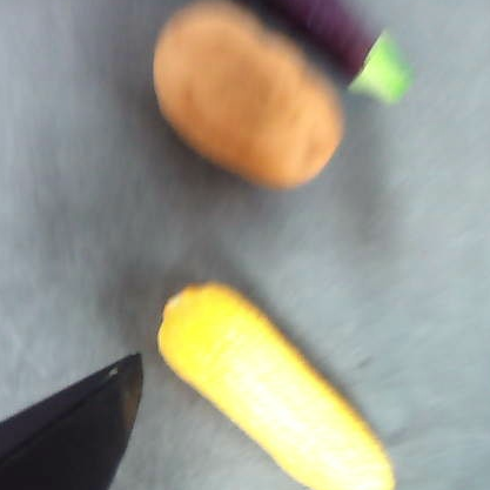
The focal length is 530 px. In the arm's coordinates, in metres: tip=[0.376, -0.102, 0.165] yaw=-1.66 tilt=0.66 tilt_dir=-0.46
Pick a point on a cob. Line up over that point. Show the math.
Cob: pixel (277, 396)
Spot straight below the gripper: (258, 380)
Offset right in the image ≈ 0.010 m
Offset up in the image ≈ -0.007 m
Image right, in the arm's axes = (cos(yaw), sin(yaw)) = (cos(-1.66), sin(-1.66)) = (-0.089, -0.996)
Image up, in the arm's axes = (-sin(yaw), cos(yaw)) = (0.996, -0.089)
Move = offset right × image right + offset up × image up = 0.010 × (-0.089, -0.996) + (-0.007) × (0.996, -0.089) = (-0.008, -0.009) m
New position = tip + move = (0.376, -0.102) + (-0.008, -0.009) = (0.368, -0.111) m
Length of the move = √((-0.008)² + (-0.009)²) = 0.012 m
Lined up already (within 0.02 m)? 0.012 < 0.02, so yes
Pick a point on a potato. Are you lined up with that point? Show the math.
Potato: pixel (247, 93)
Spot straight below the gripper: (258, 380)
Offset right in the image ≈ -0.010 m
Offset up in the image ≈ 0.128 m
Image right, in the arm's axes = (cos(yaw), sin(yaw)) = (cos(-1.66), sin(-1.66)) = (-0.089, -0.996)
Image up, in the arm's axes = (-sin(yaw), cos(yaw)) = (0.996, -0.089)
Move = offset right × image right + offset up × image up = -0.010 × (-0.089, -0.996) + 0.128 × (0.996, -0.089) = (0.128, -0.001) m
New position = tip + move = (0.376, -0.102) + (0.128, -0.001) = (0.504, -0.103) m
Length of the move = √(0.128² + (-0.001)²) = 0.128 m
Lined up (within 0.02 m)? 0.128 ≥ 0.02, so no
